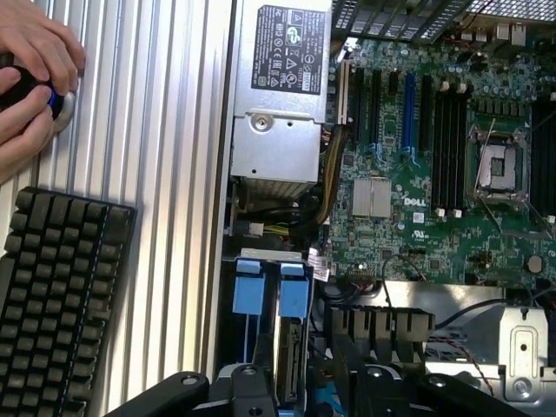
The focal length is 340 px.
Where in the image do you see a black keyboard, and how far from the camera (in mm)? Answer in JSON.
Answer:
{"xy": [62, 296], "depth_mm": 353}

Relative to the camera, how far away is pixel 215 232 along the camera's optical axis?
23.1 cm

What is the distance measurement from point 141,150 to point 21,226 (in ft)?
0.479

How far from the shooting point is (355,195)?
38.4cm

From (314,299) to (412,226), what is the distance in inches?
5.50

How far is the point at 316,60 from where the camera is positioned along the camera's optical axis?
246mm

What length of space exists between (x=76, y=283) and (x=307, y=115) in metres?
0.291

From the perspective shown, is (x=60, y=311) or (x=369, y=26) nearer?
(x=60, y=311)

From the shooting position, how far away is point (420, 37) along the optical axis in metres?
0.395

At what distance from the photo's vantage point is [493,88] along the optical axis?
40.7cm

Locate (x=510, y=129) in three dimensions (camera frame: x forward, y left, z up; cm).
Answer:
(40.7, -28.0, 10.0)

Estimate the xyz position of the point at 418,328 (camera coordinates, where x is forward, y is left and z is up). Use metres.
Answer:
(0.312, -0.129, -0.107)

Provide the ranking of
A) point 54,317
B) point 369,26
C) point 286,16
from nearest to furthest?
point 286,16
point 54,317
point 369,26

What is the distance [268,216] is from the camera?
0.313 meters

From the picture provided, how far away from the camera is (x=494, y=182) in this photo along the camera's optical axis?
0.400 meters

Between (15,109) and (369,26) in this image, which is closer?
(15,109)

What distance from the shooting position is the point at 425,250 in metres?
0.385

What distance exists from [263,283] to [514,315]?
0.798 ft
